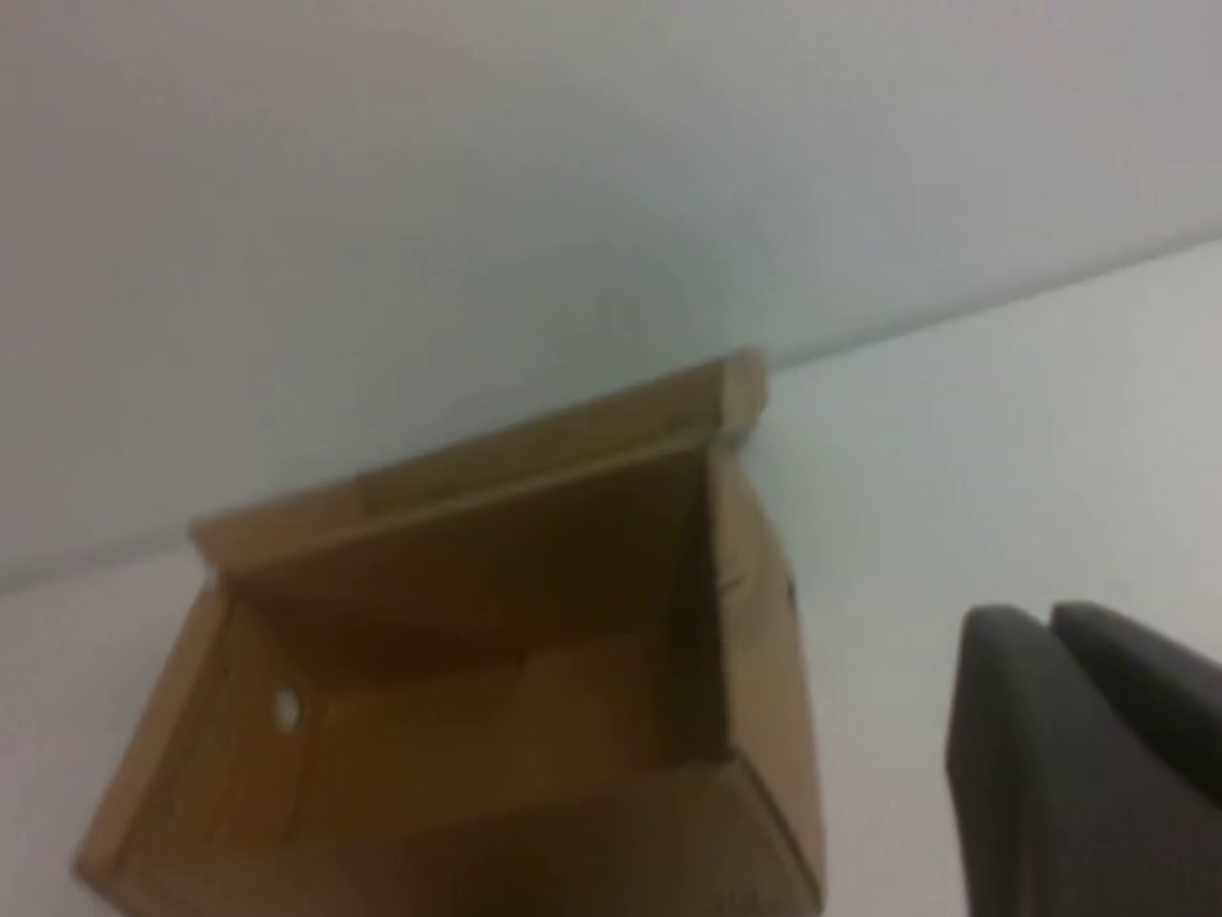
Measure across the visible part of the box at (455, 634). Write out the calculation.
True size: about 34.1 cm
Opposite edges: (182, 634), (799, 634)
Apparent size = 799 - 182 = 617 px
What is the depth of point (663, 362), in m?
0.825
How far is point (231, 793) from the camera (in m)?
0.618
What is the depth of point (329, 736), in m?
0.713
